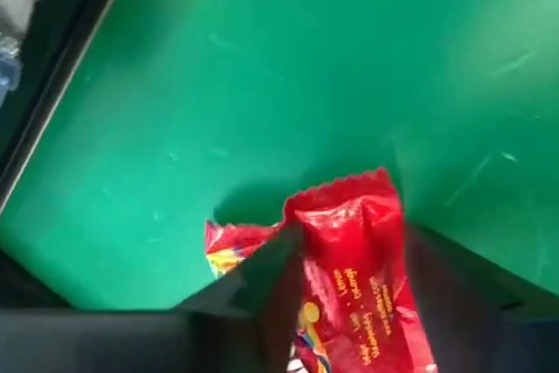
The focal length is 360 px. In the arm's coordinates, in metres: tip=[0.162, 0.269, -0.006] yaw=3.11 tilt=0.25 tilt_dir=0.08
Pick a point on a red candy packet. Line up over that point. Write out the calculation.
Red candy packet: pixel (341, 251)
Going straight down, the gripper lands at: (359, 239)
Offset right in the picture ≈ -0.003 m
Offset up in the picture ≈ 0.004 m
Picture right, in the arm's axes = (cos(yaw), sin(yaw)) = (cos(3.11), sin(3.11)) = (-1.000, 0.032)
Picture up, in the arm's axes = (-sin(yaw), cos(yaw)) = (-0.032, -1.000)
Move = offset right × picture right + offset up × picture up = -0.003 × (-1.000, 0.032) + 0.004 × (-0.032, -1.000) = (0.003, -0.004) m
Target = tip + move = (0.162, 0.269) + (0.003, -0.004) = (0.165, 0.265) m
Distance to move = √(0.003² + (-0.004)²) = 0.005 m
Lined up before the move (within 0.02 m)? 0.005 < 0.02, so yes
